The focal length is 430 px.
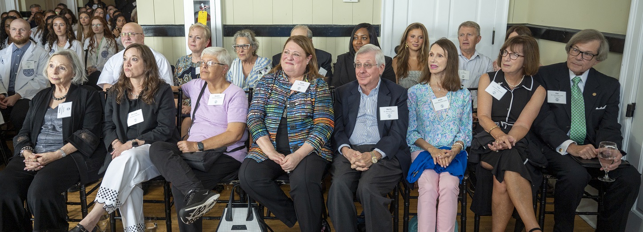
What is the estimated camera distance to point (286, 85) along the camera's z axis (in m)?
2.80

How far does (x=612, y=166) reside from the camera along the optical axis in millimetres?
2543

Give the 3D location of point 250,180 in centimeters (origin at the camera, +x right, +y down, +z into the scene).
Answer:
(-41, 38, 251)

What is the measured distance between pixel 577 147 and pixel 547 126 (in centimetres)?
21

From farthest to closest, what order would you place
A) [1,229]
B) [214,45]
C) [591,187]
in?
[214,45], [591,187], [1,229]

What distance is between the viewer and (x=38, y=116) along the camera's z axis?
2.84 metres

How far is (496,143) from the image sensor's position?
8.71 feet

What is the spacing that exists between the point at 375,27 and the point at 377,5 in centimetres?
25

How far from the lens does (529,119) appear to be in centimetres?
277

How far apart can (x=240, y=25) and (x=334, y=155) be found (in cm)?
271

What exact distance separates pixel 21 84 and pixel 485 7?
16.1 ft

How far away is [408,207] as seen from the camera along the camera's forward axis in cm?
267

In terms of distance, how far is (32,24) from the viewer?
716 centimetres

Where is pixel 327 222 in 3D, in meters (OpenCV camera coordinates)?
(0.04, 0.70, 2.83)

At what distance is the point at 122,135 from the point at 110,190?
1.57 feet

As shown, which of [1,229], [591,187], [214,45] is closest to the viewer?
[1,229]

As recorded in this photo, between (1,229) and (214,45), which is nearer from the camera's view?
(1,229)

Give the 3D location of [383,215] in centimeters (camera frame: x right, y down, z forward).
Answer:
(35, 57, 245)

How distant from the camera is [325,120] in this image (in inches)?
107

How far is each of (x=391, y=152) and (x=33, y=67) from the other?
3754 millimetres

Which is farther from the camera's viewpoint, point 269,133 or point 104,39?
point 104,39

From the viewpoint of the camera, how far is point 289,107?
2744 millimetres

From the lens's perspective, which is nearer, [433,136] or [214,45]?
[433,136]
